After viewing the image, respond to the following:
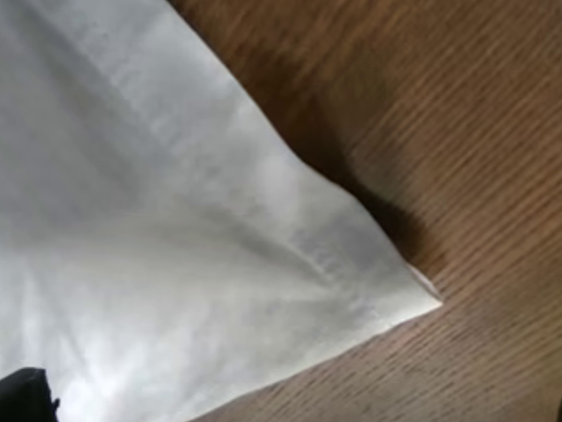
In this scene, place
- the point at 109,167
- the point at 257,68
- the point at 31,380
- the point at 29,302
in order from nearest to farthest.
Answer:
the point at 31,380, the point at 257,68, the point at 109,167, the point at 29,302

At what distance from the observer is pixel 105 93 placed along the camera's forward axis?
125 millimetres

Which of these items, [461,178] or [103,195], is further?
[103,195]

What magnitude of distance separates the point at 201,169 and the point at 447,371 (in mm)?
87

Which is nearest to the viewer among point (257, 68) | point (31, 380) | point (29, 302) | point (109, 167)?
point (31, 380)

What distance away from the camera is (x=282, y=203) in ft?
0.43

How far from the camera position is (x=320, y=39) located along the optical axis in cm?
10.6

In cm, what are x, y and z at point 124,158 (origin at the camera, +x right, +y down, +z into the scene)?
(-3.6, -1.2, 13.5)

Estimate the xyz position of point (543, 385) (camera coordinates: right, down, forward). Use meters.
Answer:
(0.070, 0.047, 0.152)

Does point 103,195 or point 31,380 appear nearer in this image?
point 31,380

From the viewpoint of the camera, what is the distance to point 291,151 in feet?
0.40

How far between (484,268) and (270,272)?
52 millimetres

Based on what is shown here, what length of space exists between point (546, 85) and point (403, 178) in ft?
0.11

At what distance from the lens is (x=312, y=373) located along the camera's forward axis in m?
0.17

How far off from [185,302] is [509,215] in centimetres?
9.0

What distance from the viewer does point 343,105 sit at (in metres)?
0.11

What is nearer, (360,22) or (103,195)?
(360,22)

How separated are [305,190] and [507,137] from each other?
4.4 centimetres

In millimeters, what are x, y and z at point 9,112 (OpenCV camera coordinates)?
(-63, -23, 135)

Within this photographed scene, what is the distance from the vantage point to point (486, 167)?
0.12 m

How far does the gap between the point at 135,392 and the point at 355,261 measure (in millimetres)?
107

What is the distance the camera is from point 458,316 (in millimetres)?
143

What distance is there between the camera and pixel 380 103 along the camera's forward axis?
0.367 feet
